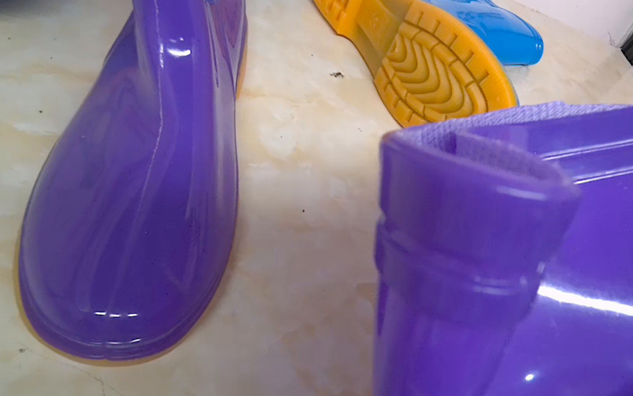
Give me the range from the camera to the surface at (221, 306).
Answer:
Estimated at 0.214 metres.
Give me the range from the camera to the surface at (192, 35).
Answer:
Estimated at 0.187 metres.
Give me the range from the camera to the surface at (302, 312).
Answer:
Estimated at 0.223 metres.
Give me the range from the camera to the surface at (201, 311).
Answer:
Estimated at 0.190 metres.
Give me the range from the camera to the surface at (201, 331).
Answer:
Estimated at 0.204 metres.
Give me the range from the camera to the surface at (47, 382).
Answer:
Estimated at 0.180 metres.
